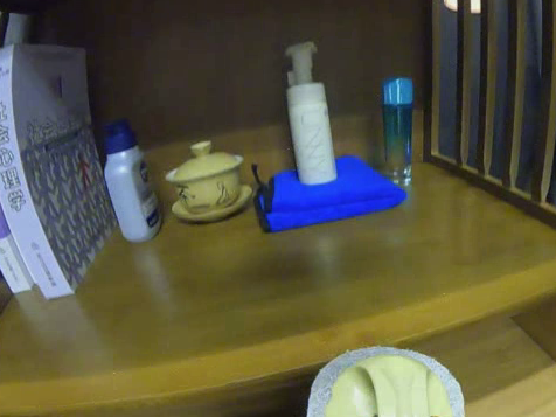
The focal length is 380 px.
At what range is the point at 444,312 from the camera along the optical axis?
19.6cm

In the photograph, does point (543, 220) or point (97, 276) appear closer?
point (543, 220)

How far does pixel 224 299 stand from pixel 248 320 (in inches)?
1.31

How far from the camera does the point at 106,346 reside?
221 millimetres

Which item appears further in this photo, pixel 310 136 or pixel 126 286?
pixel 310 136

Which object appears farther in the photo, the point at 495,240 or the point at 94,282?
the point at 94,282

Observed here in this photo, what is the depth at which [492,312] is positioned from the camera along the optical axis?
0.613 feet

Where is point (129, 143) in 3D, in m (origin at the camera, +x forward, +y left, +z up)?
(0.343, 0.146, 0.073)

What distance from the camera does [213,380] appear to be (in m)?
0.180

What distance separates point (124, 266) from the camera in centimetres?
32.5

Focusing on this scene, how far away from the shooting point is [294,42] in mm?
429

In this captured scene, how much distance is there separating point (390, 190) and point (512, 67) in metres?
0.181

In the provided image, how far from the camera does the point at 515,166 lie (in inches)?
12.29

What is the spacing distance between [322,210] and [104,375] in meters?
0.235

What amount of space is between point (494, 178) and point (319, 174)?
188 millimetres

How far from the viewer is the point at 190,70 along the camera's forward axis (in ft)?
1.400

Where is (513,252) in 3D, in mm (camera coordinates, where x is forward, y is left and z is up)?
(239, -170, -34)

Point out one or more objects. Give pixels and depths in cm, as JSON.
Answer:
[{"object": "counter", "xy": [300, 294], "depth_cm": 24.1}]
